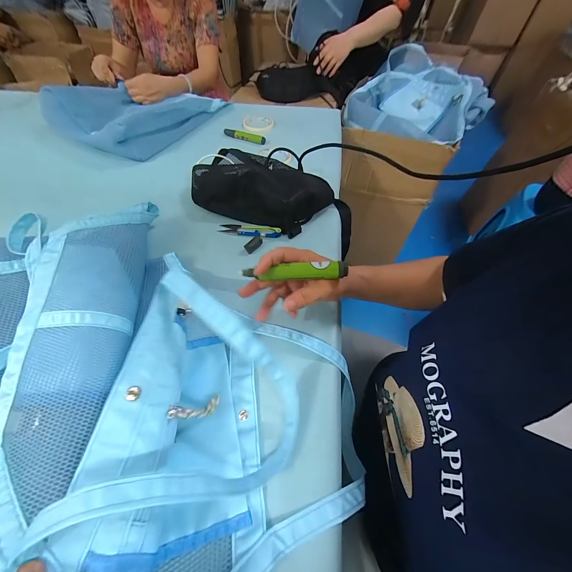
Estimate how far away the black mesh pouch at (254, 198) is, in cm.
48.5
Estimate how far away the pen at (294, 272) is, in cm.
27.2
